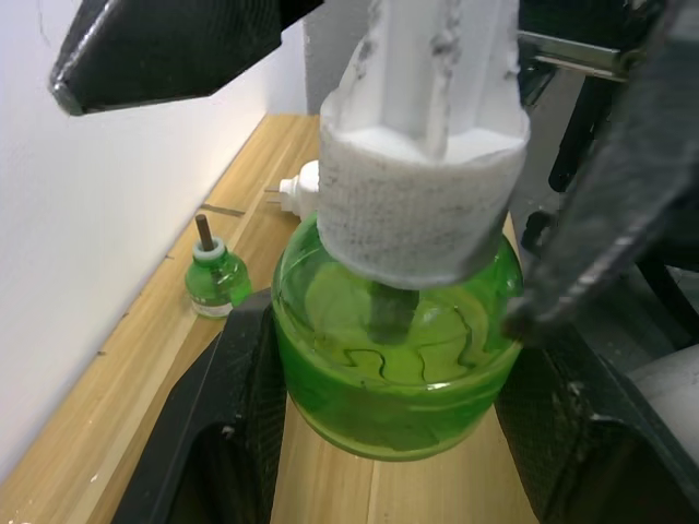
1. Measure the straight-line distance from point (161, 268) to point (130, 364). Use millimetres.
approximately 88 millimetres
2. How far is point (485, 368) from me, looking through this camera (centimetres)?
approximately 6.3 centimetres
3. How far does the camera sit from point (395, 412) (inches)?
approximately 2.6 inches
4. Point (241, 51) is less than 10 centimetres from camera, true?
yep
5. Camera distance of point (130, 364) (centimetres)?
approximately 27.5 centimetres
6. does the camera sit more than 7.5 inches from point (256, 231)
yep
